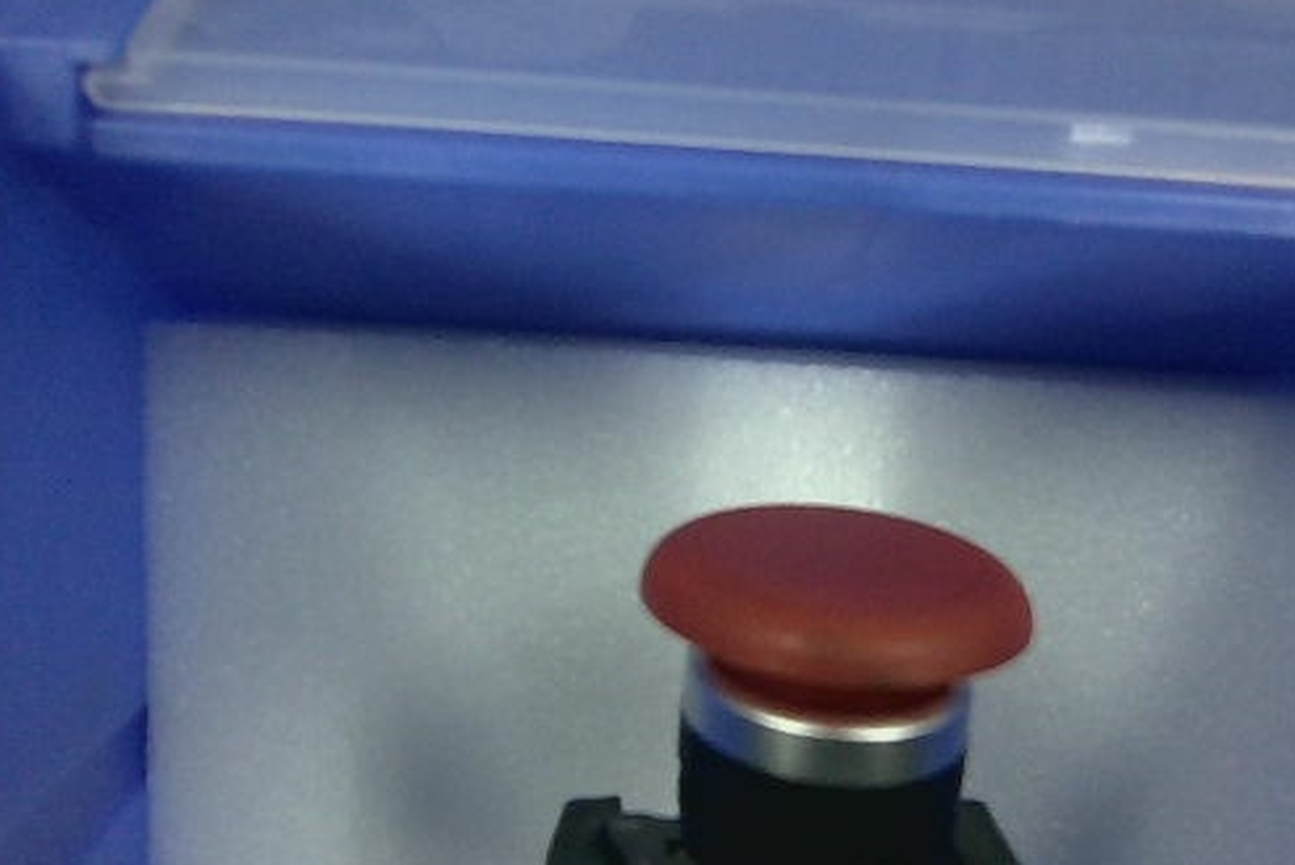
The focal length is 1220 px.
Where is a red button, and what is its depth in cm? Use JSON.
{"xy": [828, 611], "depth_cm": 12.4}
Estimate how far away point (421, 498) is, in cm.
16.3
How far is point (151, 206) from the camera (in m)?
0.13
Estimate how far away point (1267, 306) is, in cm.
14.6
